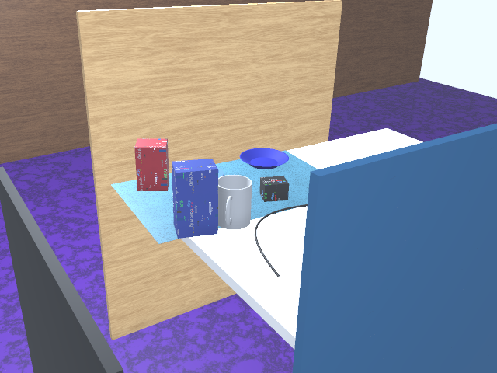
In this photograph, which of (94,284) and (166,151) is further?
(94,284)

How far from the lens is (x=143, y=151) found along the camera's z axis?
1.365 m

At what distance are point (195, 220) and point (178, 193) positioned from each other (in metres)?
0.082

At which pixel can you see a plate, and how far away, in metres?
(264, 158), 1.646 metres

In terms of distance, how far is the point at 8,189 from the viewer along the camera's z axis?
1133 millimetres

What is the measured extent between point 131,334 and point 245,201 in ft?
3.605

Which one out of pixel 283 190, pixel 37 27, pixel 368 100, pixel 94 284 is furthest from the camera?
pixel 368 100

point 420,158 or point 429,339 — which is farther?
point 429,339

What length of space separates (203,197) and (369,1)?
14.841ft

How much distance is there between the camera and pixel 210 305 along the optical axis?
2.233 metres

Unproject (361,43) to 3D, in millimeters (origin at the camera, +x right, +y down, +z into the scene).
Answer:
(1140, -1437, 5249)

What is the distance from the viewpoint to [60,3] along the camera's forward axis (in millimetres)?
3393

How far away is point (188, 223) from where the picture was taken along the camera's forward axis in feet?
3.896

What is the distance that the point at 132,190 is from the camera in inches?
55.72

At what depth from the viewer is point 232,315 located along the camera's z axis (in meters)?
2.178

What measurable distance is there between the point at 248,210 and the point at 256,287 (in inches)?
9.85

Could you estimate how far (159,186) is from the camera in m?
1.411

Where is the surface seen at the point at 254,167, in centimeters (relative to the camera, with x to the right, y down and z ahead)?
(1.8, -5.8, 158.3)
